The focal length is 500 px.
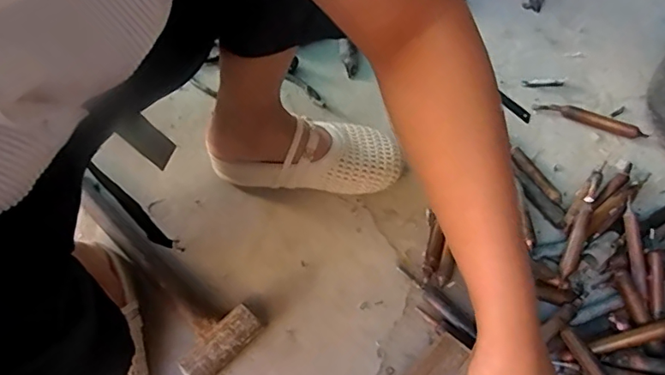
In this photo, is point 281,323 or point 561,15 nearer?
point 281,323

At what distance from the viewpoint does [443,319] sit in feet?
1.863

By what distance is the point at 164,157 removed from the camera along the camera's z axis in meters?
0.548

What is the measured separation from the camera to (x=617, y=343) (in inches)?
20.37

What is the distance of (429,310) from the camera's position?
1.899ft

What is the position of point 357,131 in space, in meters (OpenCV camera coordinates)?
(0.035, -0.072, 0.664)

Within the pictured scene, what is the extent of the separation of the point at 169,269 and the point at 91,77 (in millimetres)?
395

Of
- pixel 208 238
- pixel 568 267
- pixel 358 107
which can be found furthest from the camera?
pixel 358 107

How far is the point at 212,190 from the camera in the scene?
69.1cm

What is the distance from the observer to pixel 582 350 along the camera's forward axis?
0.503m

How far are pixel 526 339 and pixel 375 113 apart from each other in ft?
1.582

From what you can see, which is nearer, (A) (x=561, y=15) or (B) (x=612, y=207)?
(B) (x=612, y=207)

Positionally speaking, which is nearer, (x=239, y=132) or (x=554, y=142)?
(x=239, y=132)

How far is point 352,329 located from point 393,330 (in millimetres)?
49

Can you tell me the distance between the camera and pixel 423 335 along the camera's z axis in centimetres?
56.9

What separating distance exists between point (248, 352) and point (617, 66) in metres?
0.668

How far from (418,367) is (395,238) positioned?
17.5 cm

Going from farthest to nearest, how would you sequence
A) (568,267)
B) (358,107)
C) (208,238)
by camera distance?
(358,107) > (208,238) > (568,267)

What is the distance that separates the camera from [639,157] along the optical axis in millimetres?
669

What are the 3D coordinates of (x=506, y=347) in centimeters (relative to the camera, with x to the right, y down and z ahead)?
(11.3, 10.4, 31.1)

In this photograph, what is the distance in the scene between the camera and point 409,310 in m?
0.586

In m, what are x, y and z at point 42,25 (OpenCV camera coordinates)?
(-0.114, -0.064, 0.216)

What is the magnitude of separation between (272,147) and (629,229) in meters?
0.439
